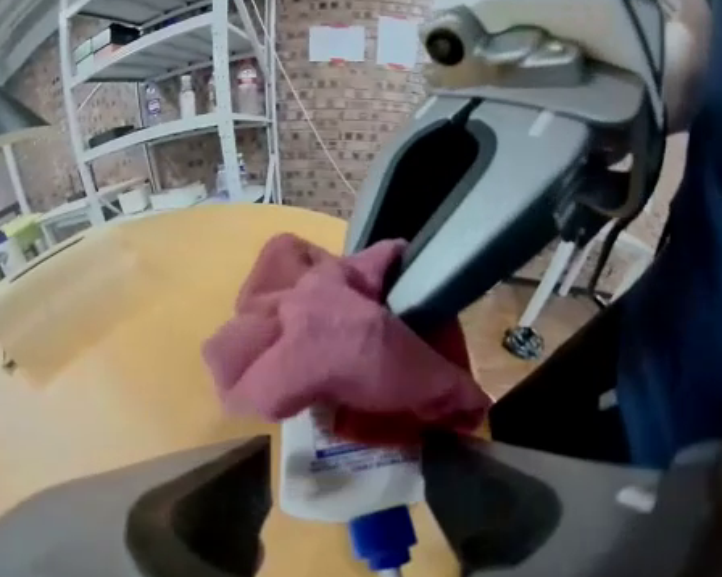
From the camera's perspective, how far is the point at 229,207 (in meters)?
0.57

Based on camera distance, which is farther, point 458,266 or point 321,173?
point 321,173

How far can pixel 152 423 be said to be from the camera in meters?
0.13

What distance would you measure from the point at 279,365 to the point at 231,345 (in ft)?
0.07

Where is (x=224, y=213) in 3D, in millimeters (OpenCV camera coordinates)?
(-324, -189, 529)

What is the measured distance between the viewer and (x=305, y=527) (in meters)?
0.10

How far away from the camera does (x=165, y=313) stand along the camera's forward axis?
0.751ft

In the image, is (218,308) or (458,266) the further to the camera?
(218,308)

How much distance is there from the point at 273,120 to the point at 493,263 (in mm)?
1517

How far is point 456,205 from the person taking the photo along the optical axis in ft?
0.32

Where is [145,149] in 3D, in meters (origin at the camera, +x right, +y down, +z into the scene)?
(-1.400, -0.988, 1.176)

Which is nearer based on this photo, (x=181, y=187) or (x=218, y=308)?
(x=218, y=308)

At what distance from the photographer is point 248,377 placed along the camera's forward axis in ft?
0.25

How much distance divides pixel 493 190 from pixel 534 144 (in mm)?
27

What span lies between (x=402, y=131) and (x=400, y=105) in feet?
4.58

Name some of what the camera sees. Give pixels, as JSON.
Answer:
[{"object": "soap dispenser", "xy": [344, 464]}]

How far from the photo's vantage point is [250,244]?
385mm

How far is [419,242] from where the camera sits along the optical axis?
103 mm
